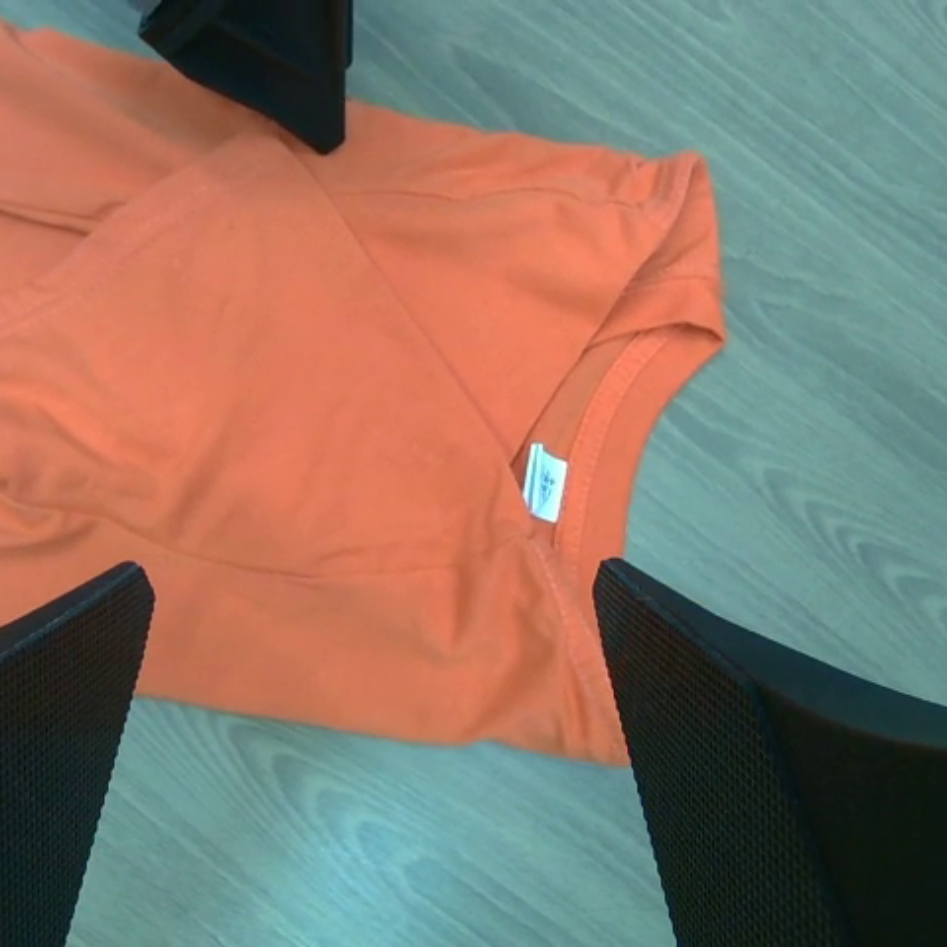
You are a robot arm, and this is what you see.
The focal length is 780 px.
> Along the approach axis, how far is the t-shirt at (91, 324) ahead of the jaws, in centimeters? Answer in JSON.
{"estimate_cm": 16.6}
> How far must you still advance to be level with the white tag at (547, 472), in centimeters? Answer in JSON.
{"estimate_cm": 12.3}
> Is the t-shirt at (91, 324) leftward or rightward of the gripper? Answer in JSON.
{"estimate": "left"}
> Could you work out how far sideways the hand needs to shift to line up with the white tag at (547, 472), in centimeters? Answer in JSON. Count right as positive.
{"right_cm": 6.7}
